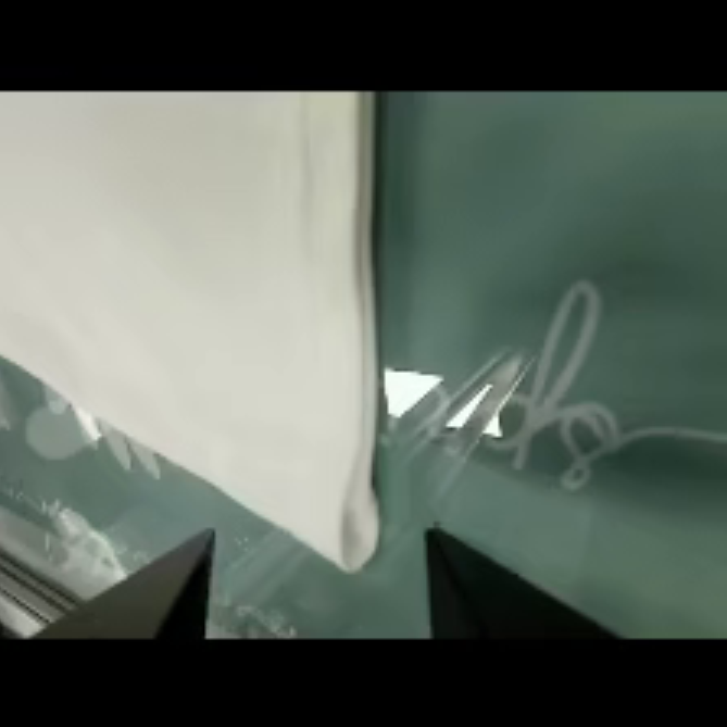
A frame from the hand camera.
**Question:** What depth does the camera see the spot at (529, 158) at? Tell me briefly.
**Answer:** About 0.140 metres from the camera.

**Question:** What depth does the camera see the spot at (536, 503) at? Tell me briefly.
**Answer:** About 0.182 metres from the camera.

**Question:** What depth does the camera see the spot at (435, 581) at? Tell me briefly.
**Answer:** About 0.185 metres from the camera.

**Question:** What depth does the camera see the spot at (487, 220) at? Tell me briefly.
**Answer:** About 0.152 metres from the camera.

